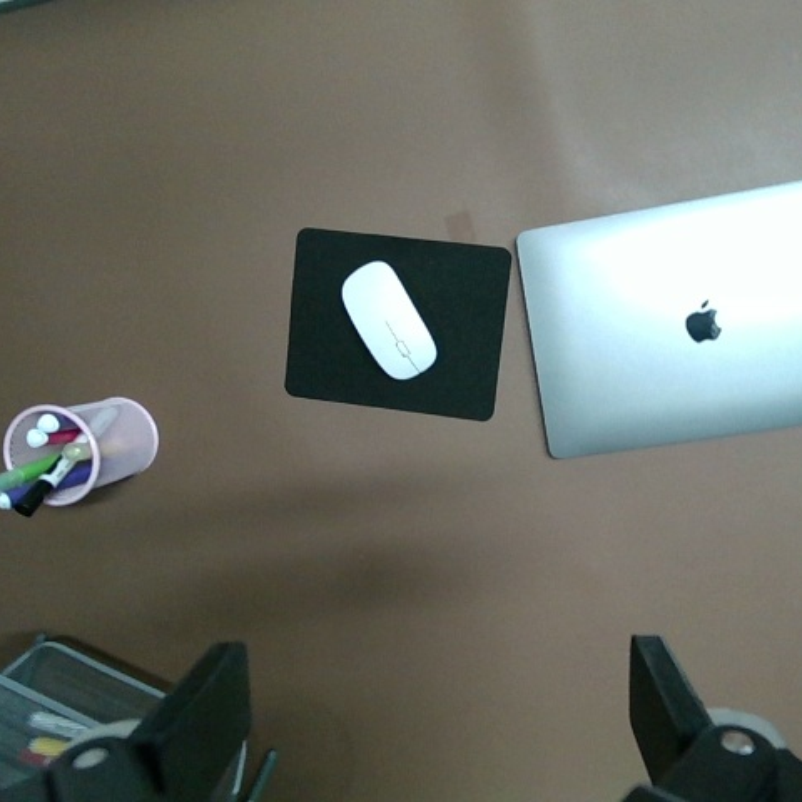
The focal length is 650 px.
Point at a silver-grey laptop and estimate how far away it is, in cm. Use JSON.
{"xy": [714, 316], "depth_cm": 57.5}
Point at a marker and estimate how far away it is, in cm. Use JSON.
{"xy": [0, 483], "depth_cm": 54.1}
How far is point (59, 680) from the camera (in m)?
0.668
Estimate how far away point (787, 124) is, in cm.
55.6
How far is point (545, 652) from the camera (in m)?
0.639
